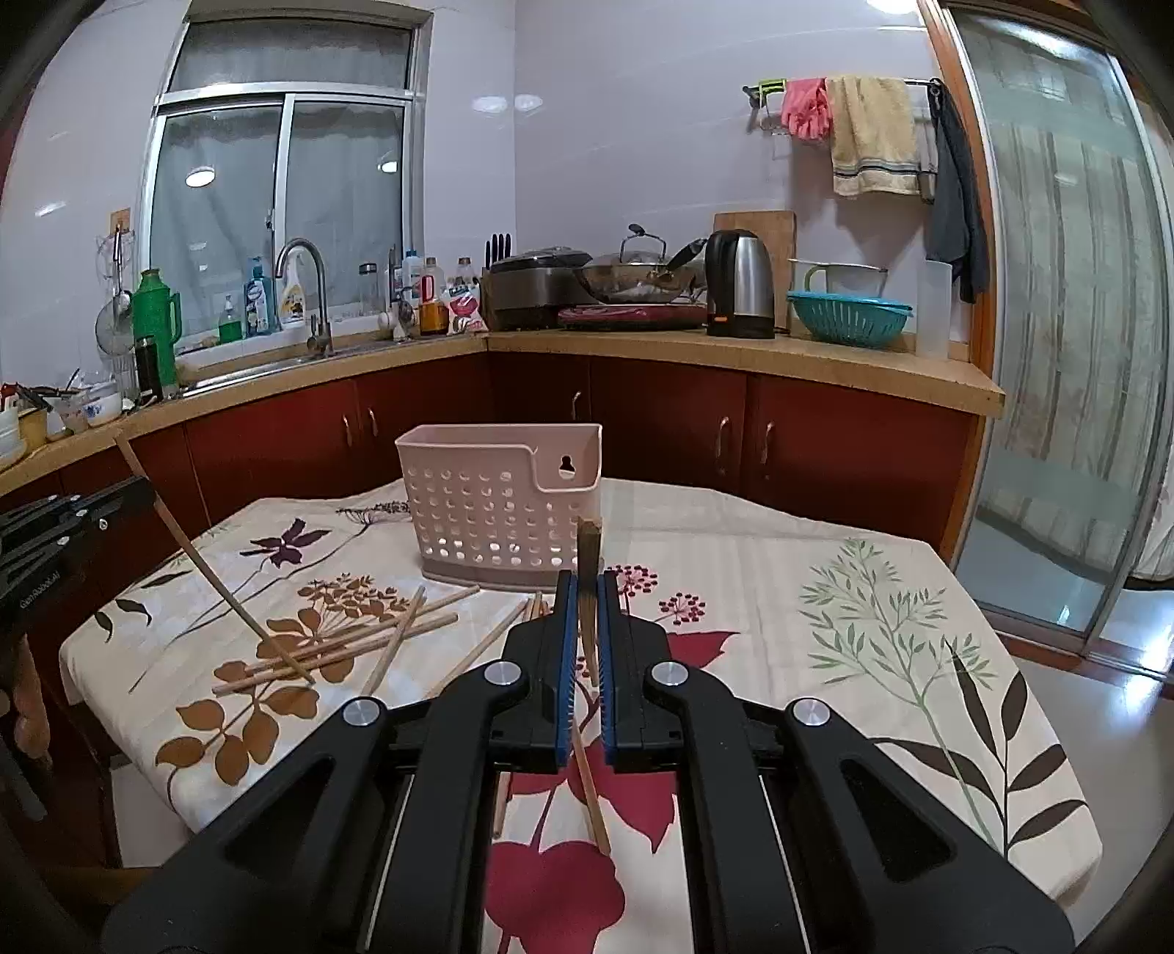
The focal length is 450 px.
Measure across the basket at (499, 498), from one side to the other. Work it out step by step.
True size ≈ 15.6 cm
Edges: (498, 425), (500, 588)
Size in the image = √((500 − 498)² + (588 − 425)²) = 163 px
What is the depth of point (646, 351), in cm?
80.6
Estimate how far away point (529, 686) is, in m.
0.078
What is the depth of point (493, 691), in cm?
7.4
